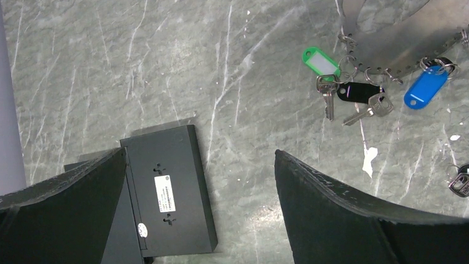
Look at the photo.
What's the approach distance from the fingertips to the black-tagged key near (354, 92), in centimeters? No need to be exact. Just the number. 14
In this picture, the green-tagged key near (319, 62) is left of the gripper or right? right
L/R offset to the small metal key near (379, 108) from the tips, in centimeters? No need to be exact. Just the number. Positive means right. 19
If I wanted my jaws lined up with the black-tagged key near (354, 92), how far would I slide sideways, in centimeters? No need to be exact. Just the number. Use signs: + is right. 17
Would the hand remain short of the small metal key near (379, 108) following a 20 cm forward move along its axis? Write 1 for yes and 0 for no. 0
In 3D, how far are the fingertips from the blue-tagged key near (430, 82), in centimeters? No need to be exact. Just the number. 28
